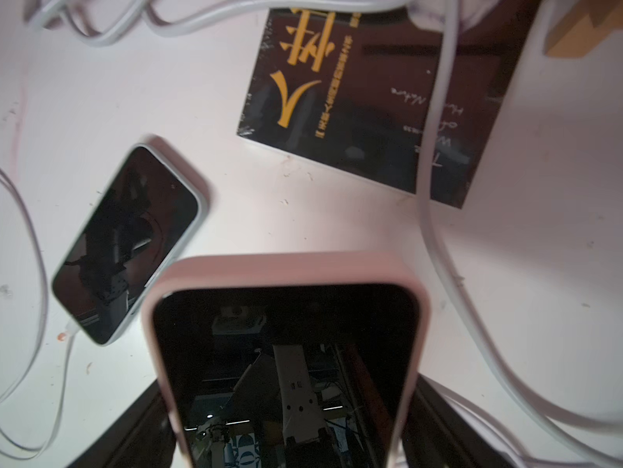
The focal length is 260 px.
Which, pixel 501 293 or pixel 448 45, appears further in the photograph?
pixel 501 293

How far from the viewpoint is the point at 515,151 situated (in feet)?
0.551

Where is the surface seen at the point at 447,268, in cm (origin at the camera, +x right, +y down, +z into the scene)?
(8.4, 2.0, 17.5)

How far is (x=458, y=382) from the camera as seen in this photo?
18.4 cm

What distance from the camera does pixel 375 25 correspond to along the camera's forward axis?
156mm

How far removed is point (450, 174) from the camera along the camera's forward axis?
16.0cm

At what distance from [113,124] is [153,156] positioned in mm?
51

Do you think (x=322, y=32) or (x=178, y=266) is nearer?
(x=178, y=266)

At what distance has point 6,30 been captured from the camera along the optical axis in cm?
19.2

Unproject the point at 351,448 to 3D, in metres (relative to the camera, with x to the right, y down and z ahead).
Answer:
(0.009, 0.050, 0.068)

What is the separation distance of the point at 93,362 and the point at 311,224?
0.223 m

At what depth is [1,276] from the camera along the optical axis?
0.214 m

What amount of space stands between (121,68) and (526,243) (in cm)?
30.2

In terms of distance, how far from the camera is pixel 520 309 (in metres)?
0.177

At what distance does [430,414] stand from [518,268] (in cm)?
14.3

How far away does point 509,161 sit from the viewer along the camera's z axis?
6.65 inches

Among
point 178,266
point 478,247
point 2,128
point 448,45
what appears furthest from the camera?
point 2,128

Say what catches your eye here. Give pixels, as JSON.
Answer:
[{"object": "pink-cased phone", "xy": [280, 365]}]
